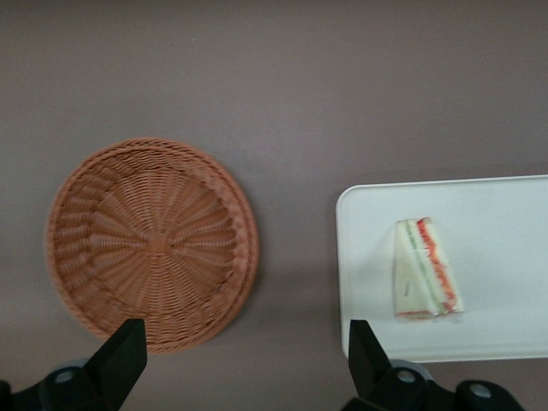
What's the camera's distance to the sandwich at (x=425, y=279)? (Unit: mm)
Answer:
~498 millimeters
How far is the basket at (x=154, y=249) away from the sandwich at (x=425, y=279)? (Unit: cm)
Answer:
~39.9 centimeters
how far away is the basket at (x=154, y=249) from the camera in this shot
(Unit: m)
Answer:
~0.511 meters
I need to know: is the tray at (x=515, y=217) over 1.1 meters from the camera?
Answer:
No
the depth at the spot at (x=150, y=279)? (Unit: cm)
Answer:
~51.1 centimeters
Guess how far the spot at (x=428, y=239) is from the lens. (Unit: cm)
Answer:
~49.9 centimeters
